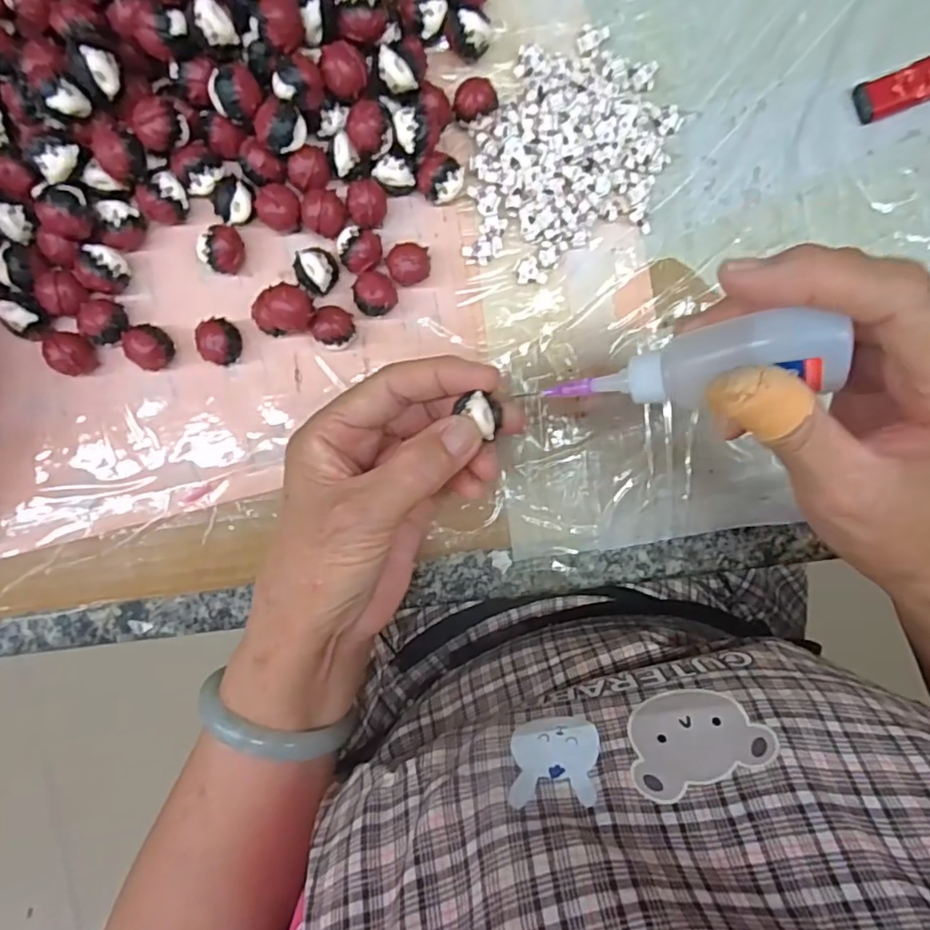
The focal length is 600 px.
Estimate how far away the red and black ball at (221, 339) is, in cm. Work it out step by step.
Endpoints: (218, 317), (218, 365)
Physical span ≈ 2.2 cm
Span in the image = 365 - 317 = 48 px
Depth = focal length × physical span / span in the image = 600 × 2.2 / 48 = 27.5 cm
